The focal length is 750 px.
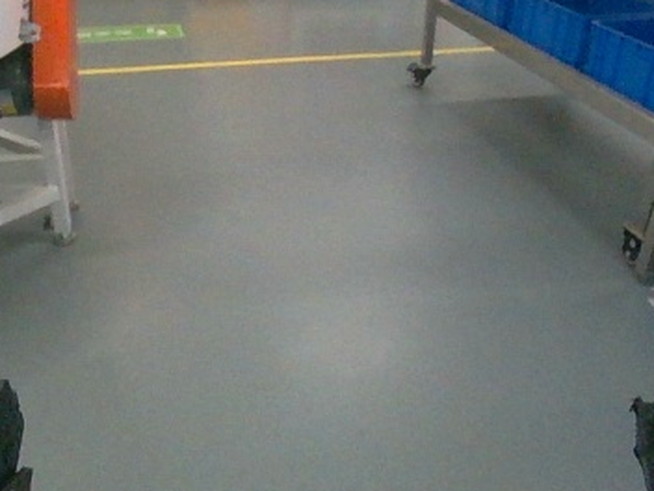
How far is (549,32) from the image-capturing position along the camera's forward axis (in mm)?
2444

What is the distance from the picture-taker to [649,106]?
204.4 centimetres

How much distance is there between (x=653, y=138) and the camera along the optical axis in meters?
1.972

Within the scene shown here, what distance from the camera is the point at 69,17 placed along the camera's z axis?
1703mm

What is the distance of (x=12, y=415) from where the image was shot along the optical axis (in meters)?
0.094
